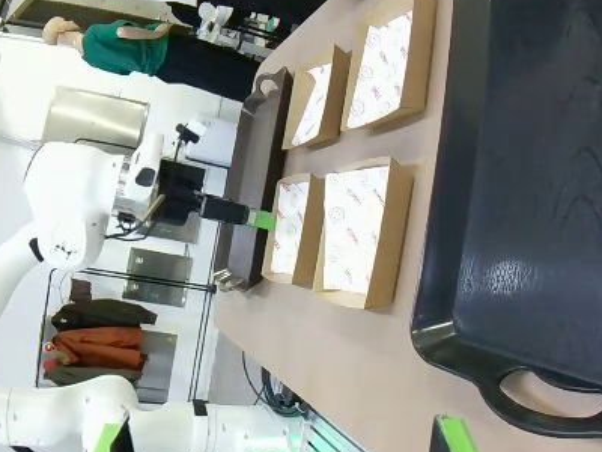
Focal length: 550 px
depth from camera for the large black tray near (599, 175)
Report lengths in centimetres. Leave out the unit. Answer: 29.7
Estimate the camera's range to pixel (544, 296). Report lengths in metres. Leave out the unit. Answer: 0.324
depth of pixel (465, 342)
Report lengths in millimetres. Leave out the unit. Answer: 386
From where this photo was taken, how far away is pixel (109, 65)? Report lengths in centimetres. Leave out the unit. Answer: 267.8
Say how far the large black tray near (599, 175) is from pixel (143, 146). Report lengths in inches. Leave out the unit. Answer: 21.8
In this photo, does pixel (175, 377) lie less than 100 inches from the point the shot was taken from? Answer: No.
